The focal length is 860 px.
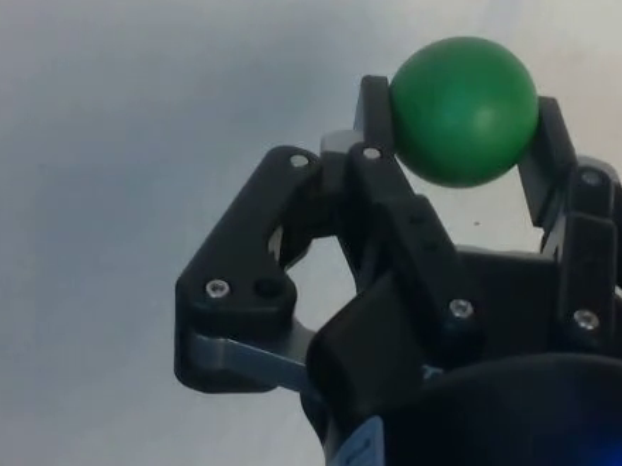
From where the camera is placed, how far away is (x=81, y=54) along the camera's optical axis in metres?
0.359

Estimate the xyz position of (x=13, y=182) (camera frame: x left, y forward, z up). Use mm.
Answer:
(134, 398, 23)

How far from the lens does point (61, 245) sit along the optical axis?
1.371 feet

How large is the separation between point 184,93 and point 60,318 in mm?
149

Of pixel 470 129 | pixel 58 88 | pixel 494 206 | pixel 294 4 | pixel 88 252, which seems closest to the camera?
pixel 470 129

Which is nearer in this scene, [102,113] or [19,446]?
[102,113]

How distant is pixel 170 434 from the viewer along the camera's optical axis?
1.629 ft

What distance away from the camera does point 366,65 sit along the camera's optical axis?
35.6 cm

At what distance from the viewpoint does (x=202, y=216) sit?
40.5 cm

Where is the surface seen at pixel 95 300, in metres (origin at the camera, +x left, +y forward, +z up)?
(0.108, 0.438, -0.034)

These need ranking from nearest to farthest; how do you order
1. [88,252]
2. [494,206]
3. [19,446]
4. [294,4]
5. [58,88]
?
[294,4], [58,88], [494,206], [88,252], [19,446]

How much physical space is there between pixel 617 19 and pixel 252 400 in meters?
0.273

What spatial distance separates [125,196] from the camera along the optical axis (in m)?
0.401

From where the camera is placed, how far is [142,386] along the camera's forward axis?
47.4cm

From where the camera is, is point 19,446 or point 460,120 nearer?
point 460,120

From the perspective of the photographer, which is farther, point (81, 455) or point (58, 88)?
point (81, 455)

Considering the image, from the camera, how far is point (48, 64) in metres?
0.363

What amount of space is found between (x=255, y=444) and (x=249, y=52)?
244 mm

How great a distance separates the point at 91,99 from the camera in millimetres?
371

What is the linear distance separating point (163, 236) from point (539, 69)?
18.8cm

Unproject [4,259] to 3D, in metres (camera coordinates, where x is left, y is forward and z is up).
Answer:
(0.147, 0.424, -0.013)

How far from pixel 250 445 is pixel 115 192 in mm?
183

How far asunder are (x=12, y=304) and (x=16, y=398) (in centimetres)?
7.0
